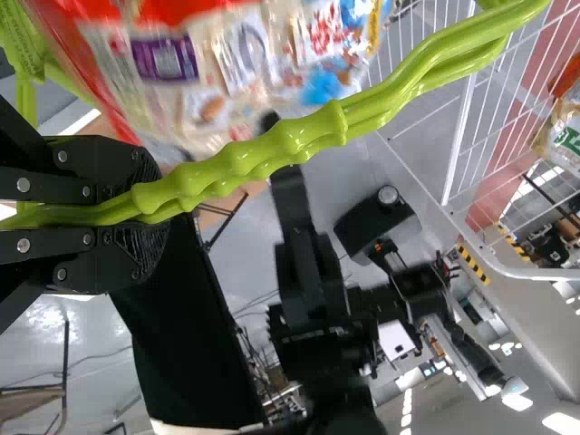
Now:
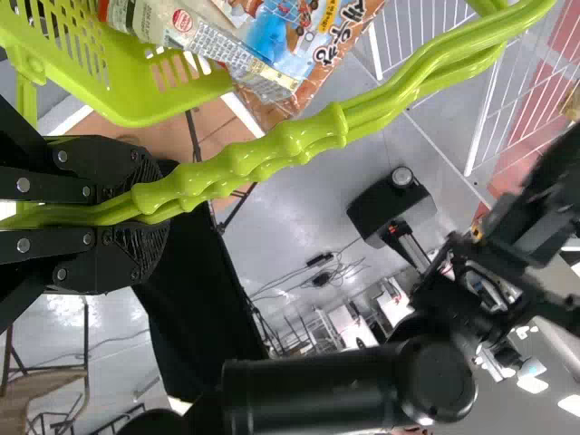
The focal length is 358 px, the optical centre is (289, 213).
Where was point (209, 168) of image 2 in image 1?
moved
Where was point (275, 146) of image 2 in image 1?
moved
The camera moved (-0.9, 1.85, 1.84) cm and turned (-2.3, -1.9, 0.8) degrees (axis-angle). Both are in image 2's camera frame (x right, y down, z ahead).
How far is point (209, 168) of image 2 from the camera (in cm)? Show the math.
Same point in image 1: it moved, so can't triangulate
Depth ≈ 14.9 cm
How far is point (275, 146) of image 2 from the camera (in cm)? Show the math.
Same point in image 1: it moved, so can't triangulate
Depth ≈ 14.4 cm
